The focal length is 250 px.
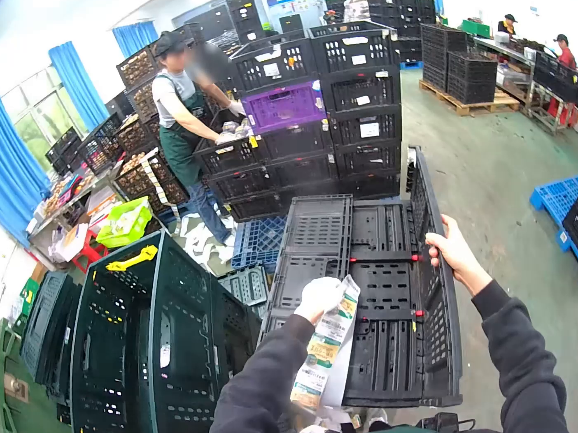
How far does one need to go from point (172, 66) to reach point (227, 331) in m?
1.267

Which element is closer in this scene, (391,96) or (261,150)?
(391,96)

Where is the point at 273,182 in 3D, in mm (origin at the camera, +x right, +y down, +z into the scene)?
(-92, -202, 1506)

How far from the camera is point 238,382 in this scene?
0.305m

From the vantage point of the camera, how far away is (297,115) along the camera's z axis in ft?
3.876

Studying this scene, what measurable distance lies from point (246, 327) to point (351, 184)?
1.016 m

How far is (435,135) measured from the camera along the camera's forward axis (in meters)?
1.876

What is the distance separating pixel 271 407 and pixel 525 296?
5.087 feet

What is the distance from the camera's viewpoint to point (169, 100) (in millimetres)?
1095

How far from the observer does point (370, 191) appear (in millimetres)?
1495

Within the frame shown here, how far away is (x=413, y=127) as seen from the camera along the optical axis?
2021 mm

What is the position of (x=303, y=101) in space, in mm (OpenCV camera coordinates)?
(63, -560, 1133)

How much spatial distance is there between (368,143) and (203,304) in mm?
1126

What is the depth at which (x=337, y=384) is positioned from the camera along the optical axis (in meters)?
0.410

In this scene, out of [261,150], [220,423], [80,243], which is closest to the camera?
[220,423]

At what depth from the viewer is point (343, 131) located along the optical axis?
1249 mm

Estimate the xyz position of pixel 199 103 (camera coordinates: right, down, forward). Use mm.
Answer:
(-541, -675, 1338)

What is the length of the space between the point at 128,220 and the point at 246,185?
1.336 m

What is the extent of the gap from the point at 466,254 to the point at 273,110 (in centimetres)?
108.7

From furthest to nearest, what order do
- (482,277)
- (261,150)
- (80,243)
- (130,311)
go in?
(80,243) > (261,150) > (130,311) > (482,277)

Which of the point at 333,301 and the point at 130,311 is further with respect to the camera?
the point at 130,311

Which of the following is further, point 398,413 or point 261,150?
point 261,150

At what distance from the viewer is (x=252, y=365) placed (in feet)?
1.075
